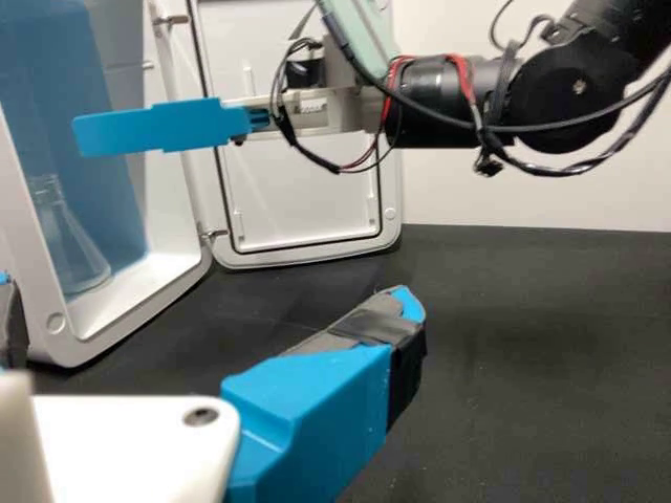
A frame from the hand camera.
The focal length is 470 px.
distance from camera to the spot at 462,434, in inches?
13 inches
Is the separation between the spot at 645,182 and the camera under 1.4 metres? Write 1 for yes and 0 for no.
1
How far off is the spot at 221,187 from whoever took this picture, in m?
0.62 metres
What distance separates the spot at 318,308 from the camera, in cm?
54 centimetres
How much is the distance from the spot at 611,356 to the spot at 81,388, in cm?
47 centimetres
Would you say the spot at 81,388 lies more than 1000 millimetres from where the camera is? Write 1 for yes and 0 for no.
0
